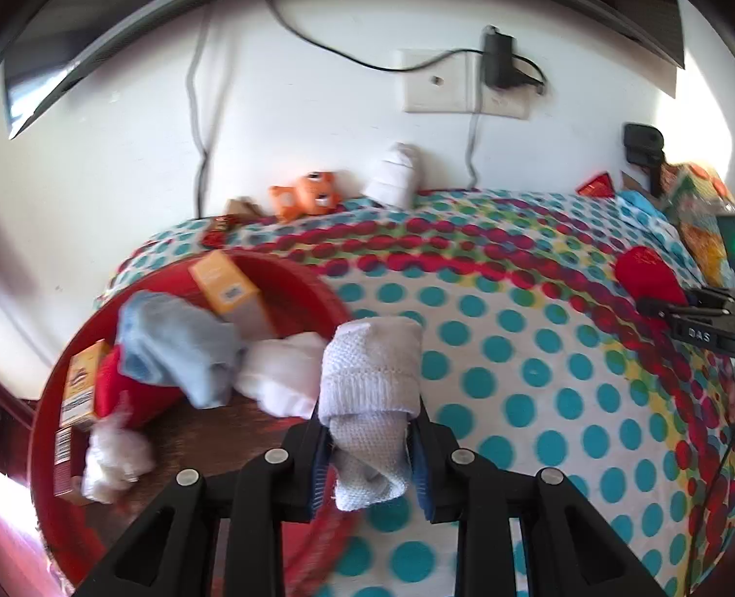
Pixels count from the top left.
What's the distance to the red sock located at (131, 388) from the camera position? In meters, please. 0.144 meters
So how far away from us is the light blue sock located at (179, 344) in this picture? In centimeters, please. 13.8 centimeters
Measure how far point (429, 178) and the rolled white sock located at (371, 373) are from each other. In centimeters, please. 35.2 centimeters
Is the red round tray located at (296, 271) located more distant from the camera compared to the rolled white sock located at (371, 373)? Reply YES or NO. YES
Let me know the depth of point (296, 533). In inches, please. 4.8 inches
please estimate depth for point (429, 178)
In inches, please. 14.9 inches
